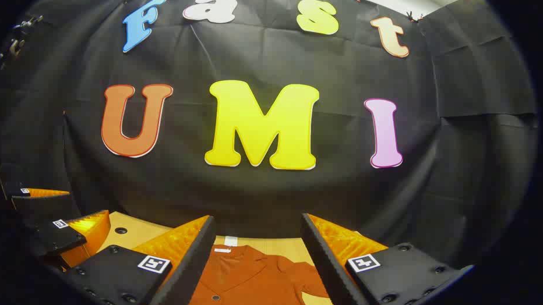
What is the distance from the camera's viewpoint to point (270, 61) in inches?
22.82

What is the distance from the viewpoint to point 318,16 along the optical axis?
0.603 meters

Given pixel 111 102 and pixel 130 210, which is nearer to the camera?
pixel 111 102

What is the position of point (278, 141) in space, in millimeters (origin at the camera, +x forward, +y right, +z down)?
(580, 21, -40)

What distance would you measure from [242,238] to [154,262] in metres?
0.690

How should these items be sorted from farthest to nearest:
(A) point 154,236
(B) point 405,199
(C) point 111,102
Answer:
(B) point 405,199 > (A) point 154,236 > (C) point 111,102

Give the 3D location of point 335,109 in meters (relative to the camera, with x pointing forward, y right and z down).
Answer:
(0.609, 0.227, -0.164)

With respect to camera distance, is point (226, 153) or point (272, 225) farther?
point (272, 225)

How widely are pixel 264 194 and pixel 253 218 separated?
0.128 metres

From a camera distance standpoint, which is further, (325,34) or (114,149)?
(325,34)

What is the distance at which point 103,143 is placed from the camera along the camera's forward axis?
485 millimetres

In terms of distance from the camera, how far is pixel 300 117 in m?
0.584

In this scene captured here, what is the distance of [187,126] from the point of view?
0.545 m

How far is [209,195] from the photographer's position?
22.70 inches

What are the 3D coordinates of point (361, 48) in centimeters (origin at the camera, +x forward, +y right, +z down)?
(63.5, 41.1, -50.3)

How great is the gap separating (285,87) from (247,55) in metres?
0.192

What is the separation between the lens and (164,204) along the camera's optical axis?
583 millimetres

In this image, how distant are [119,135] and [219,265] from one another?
59.0 cm

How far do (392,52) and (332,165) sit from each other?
27.57 inches

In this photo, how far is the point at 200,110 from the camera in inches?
21.58

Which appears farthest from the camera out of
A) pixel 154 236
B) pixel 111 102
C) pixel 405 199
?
pixel 405 199

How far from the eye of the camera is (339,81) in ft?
2.028

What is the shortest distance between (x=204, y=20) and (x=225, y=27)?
0.106m
